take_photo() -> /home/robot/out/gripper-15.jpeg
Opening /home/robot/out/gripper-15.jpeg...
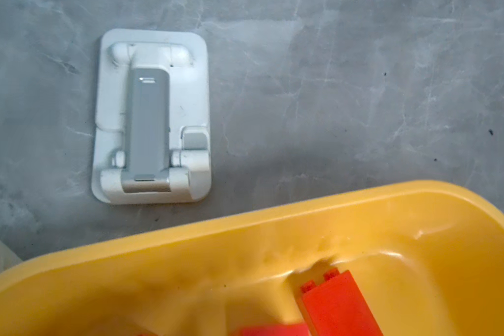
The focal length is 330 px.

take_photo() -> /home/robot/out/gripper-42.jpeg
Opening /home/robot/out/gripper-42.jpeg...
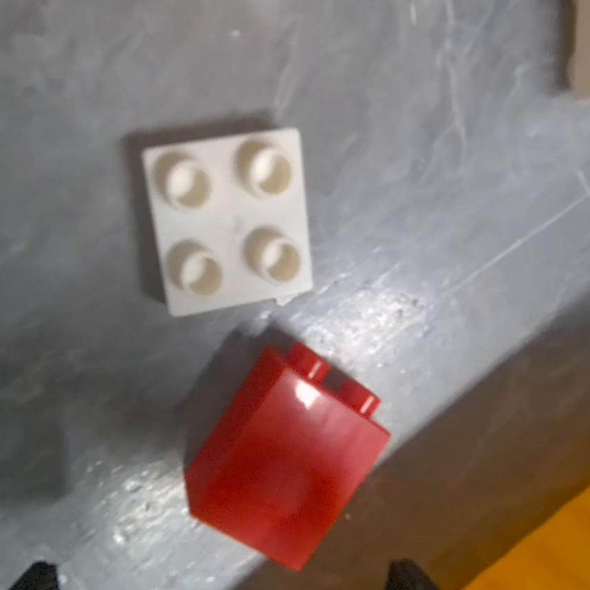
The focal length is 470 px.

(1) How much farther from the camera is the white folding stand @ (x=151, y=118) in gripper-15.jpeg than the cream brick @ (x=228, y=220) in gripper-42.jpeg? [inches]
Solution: 3.5 in
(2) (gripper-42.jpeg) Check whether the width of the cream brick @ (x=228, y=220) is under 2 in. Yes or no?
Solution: yes
